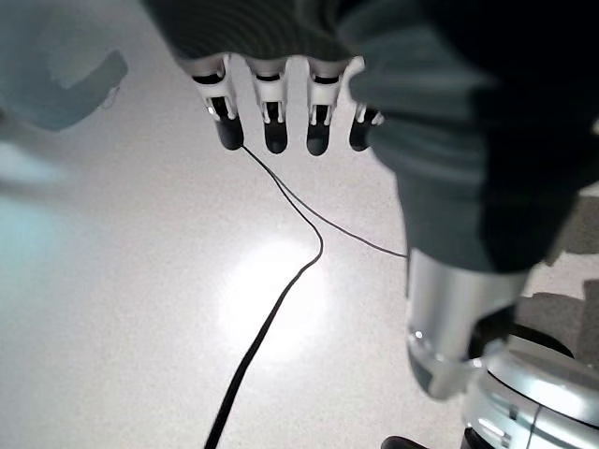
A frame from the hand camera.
> Which one is deeper in the image, pixel column 26, row 92 or pixel column 90, row 230?
Pixel column 26, row 92
> Give the 3D distance separating pixel column 115, row 27 and pixel column 394, row 258. In cm, please. Roughly is fine.
110cm
> Work out how far pixel column 128, row 406 is from the camera's viewpoint. In cm, please. Roughly is fine.
64cm
> Is pixel column 15, row 41 nearer than 60cm to the camera or not? True or false?
False
> Can you tell me which is farther away, pixel column 115, row 27 or pixel column 394, row 258?
Pixel column 115, row 27
> How far is pixel column 28, row 49 from where the picture was taken in cm? Roughly is fine.
101cm
> Please compute the straight-line distance between pixel column 90, row 230 and pixel column 128, row 406. In cm, please. Roughly is fine.
45cm
